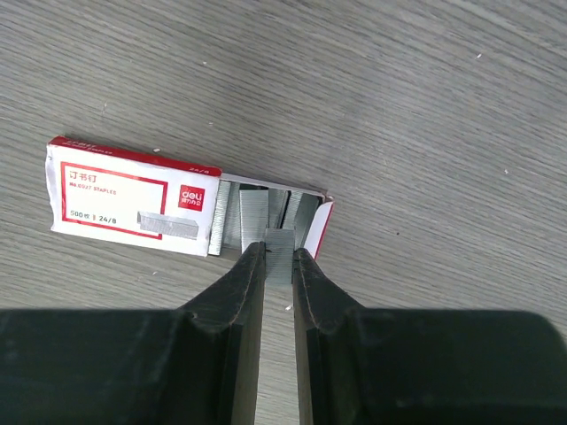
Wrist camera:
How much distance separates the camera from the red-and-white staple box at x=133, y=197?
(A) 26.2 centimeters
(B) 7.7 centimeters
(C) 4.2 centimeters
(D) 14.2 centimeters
(D)
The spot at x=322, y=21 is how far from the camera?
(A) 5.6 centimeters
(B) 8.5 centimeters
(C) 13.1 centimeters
(C)
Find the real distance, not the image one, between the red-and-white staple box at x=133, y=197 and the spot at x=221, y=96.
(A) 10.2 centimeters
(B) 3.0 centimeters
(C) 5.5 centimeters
(C)
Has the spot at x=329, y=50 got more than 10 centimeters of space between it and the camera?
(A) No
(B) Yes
(B)
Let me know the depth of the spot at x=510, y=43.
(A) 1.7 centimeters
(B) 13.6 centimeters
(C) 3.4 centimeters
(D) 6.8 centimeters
(B)
